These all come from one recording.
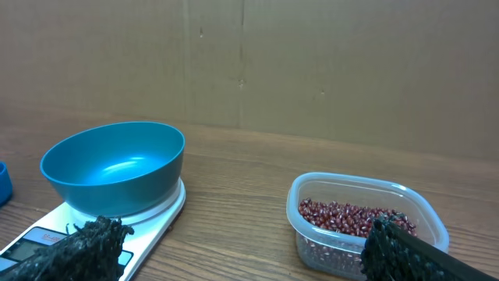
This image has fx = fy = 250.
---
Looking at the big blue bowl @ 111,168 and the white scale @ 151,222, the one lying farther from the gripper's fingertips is the big blue bowl.
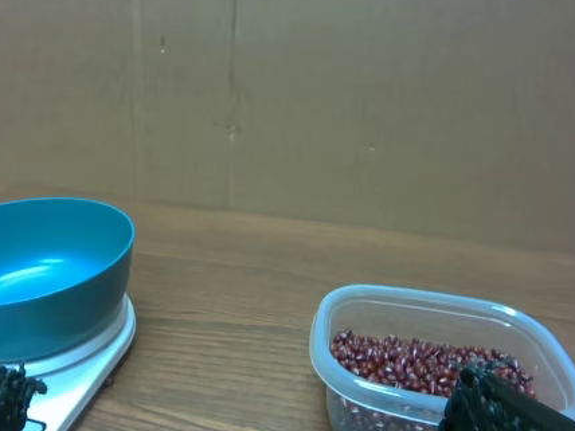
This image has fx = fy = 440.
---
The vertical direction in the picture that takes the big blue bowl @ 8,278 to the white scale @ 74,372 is down.
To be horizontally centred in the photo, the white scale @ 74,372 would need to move right.
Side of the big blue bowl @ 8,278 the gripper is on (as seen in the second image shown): right
